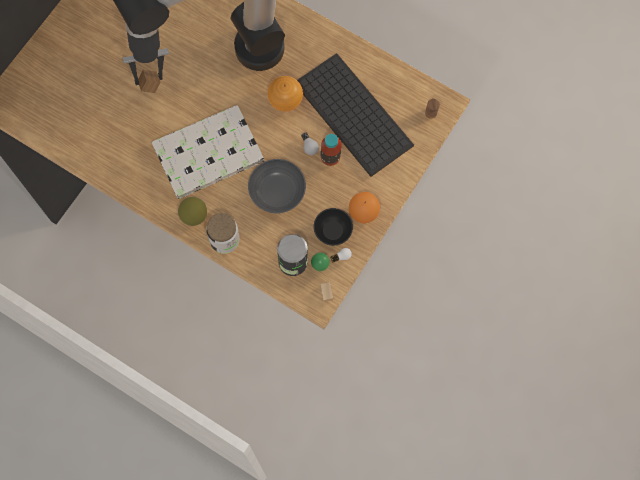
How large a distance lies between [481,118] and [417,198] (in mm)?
359

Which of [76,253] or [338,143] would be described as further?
[76,253]

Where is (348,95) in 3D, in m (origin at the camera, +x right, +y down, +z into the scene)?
(0.068, -0.346, 2.446)

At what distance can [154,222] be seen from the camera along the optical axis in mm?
2368

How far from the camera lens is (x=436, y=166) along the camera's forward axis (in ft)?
10.977

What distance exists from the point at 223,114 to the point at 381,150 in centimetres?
38.5

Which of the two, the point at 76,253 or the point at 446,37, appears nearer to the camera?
the point at 76,253

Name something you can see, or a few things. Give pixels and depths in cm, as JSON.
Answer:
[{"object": "bowl", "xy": [333, 226], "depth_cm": 236.3}]

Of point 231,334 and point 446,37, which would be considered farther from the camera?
point 446,37

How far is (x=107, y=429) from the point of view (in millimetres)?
3084

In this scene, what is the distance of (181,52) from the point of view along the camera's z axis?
2492mm

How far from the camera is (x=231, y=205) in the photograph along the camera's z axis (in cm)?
237.9

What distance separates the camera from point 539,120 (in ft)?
11.149

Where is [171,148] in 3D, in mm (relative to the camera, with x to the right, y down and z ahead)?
(-349, -215, 2398)

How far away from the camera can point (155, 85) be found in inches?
92.27

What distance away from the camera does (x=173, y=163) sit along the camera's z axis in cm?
238.7

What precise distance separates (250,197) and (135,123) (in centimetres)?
34.4

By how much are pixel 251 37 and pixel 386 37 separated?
3.994 ft
